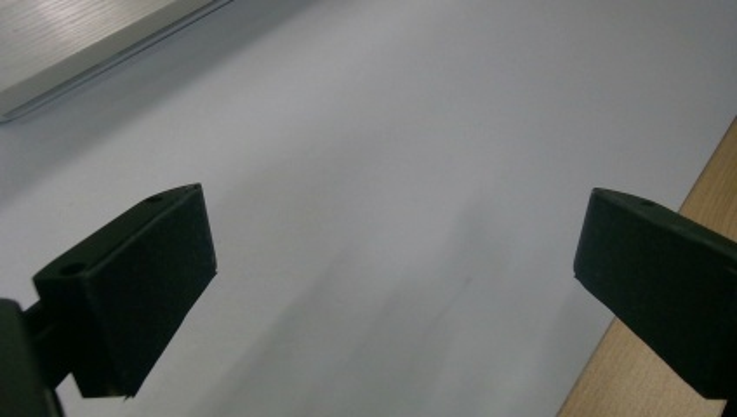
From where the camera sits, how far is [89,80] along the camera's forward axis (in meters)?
0.186

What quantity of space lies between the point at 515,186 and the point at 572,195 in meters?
0.023

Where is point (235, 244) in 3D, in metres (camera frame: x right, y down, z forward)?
(-0.050, 0.014, 0.142)

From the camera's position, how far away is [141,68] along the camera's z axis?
0.635 feet

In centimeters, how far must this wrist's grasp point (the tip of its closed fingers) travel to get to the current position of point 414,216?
3.7

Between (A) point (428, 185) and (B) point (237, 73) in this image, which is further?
(B) point (237, 73)

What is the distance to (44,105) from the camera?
0.179 metres

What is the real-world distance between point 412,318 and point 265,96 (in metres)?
0.126

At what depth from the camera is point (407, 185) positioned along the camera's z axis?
0.511ft

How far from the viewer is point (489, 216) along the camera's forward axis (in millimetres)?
148

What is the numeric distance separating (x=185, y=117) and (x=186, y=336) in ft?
0.338

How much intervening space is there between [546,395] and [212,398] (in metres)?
0.103

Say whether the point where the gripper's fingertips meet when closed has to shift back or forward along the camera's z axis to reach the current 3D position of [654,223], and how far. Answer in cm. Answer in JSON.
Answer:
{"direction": "back", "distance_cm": 4.2}

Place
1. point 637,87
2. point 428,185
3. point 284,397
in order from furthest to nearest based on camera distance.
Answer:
point 637,87 → point 428,185 → point 284,397

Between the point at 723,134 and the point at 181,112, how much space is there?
0.821 feet

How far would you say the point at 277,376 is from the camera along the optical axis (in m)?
0.118

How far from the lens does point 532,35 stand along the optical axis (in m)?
0.203

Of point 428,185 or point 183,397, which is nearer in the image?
point 183,397

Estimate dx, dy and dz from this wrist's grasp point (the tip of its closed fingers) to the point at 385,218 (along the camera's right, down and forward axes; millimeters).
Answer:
(-4, -3, 35)

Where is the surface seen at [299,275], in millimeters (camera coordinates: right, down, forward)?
(-24, 24, 136)

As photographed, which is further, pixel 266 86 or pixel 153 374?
pixel 266 86

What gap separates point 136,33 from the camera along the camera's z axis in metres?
0.191

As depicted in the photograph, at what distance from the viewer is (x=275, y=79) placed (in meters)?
0.189

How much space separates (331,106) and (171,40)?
103mm

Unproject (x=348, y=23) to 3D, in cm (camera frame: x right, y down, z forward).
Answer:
(-1.0, -10.4, 21.1)

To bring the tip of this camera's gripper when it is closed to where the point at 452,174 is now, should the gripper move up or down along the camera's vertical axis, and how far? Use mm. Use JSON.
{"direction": "up", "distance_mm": 21}

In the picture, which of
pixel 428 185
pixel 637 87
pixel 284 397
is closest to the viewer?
pixel 284 397
